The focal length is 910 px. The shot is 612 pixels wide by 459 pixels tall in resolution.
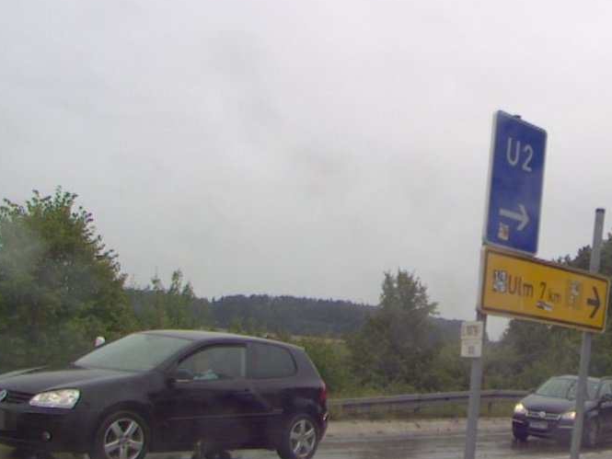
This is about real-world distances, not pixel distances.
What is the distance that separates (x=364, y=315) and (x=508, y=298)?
87.5 ft

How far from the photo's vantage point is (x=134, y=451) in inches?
371

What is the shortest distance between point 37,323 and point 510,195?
1598 centimetres

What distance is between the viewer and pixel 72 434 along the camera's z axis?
899 cm

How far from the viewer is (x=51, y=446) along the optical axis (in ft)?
29.6

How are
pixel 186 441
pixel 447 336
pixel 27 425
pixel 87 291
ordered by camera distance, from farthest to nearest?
pixel 447 336
pixel 87 291
pixel 186 441
pixel 27 425

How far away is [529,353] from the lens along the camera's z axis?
143ft

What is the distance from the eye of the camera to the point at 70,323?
1966 cm

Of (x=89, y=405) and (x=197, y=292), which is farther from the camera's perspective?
(x=197, y=292)

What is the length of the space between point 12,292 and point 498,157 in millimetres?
14803

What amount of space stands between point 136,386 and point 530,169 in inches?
190

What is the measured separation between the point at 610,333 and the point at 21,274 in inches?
564

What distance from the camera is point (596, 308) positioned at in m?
7.11

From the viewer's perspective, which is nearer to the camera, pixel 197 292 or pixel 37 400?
pixel 37 400

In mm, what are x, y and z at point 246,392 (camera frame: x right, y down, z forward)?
(-664, 1773, 10423)

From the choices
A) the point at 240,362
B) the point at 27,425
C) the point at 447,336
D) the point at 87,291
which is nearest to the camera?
the point at 27,425

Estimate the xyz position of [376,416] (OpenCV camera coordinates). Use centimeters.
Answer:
(146, 371, 1864)

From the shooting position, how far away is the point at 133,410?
9310 mm

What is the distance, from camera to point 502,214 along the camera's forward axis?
20.7 feet

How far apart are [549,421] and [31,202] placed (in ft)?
39.2

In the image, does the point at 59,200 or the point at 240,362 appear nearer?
the point at 240,362

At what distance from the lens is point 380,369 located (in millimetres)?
31029

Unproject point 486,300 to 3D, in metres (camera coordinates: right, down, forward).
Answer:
(1.24, 0.46, 6.19)
